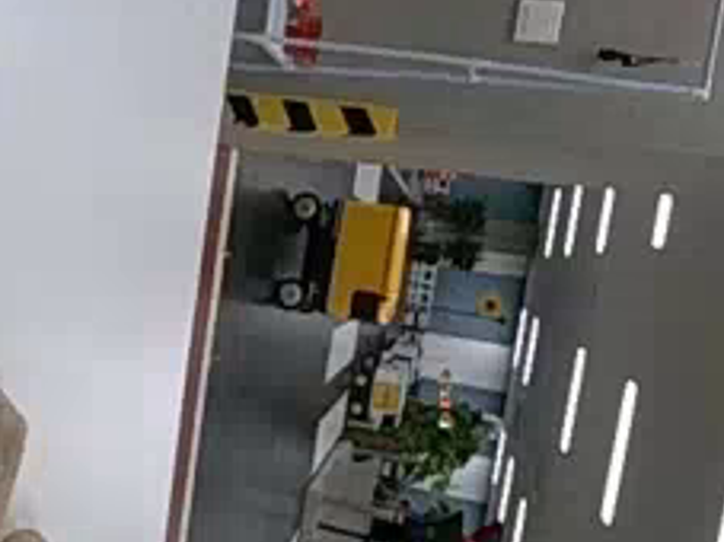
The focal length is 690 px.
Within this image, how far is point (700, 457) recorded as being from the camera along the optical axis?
14.971ft

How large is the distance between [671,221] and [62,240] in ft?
20.51

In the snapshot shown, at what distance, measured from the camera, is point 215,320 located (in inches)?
128.10

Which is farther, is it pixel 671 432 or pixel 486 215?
pixel 486 215

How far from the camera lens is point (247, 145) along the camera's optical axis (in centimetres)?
274.2

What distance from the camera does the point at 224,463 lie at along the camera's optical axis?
379.5 cm

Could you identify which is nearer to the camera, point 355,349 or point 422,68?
point 422,68

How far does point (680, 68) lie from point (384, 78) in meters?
0.81

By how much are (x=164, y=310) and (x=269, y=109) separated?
1711 millimetres

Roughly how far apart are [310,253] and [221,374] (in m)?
1.18

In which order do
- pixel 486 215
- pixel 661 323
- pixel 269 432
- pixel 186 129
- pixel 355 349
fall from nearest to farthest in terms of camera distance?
pixel 186 129
pixel 269 432
pixel 661 323
pixel 355 349
pixel 486 215

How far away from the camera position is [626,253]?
23.879 ft

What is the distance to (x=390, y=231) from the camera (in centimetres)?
421.6

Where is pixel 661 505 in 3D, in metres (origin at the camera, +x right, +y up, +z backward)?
(2.053, -1.638, -5.087)

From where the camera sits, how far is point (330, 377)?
23.669 ft

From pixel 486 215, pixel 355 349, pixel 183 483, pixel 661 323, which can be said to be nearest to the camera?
pixel 183 483

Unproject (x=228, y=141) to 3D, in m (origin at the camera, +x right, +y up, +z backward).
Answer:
(-0.543, 0.518, -2.739)

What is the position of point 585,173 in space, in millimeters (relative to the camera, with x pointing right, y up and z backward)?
(749, 332, -2518)

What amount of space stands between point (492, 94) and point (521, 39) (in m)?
0.17

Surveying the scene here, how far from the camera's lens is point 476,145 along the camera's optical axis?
2.21m

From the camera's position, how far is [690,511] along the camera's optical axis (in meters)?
4.57

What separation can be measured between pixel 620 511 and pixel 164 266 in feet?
20.60

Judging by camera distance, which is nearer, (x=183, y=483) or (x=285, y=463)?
(x=183, y=483)
